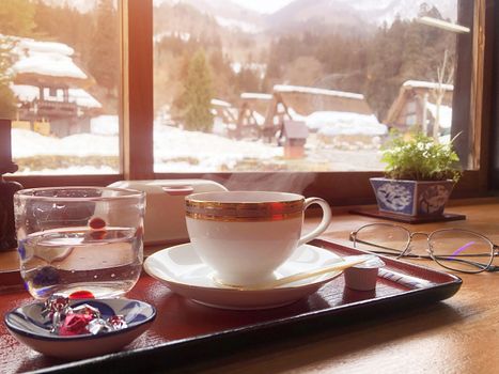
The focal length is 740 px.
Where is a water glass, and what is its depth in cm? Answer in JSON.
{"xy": [79, 240], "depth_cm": 55.4}
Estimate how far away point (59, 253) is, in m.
0.537
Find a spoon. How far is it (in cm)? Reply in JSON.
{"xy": [301, 276], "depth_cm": 55.2}
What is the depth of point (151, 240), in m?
0.785
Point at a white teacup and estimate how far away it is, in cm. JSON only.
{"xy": [249, 231], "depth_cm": 52.7}
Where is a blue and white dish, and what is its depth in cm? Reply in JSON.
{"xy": [80, 343], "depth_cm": 43.4}
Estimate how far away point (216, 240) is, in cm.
53.5
